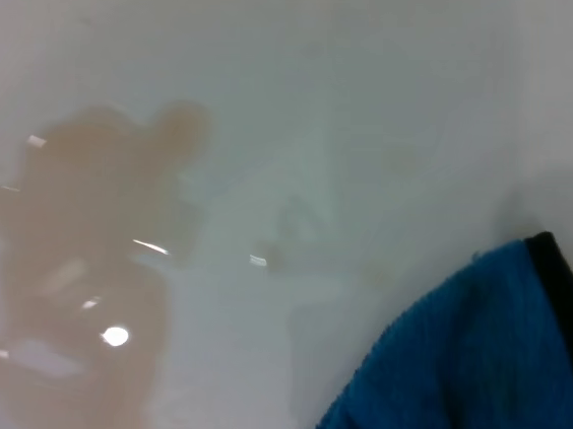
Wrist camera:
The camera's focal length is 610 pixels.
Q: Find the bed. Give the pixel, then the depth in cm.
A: No bed in view, so I can't say.
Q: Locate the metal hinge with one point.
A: I can't answer that: there isn't a metal hinge in the photo.
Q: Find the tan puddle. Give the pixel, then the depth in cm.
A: (81,266), 22.8 centimeters
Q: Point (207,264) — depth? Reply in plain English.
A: Around 22.4 centimeters.
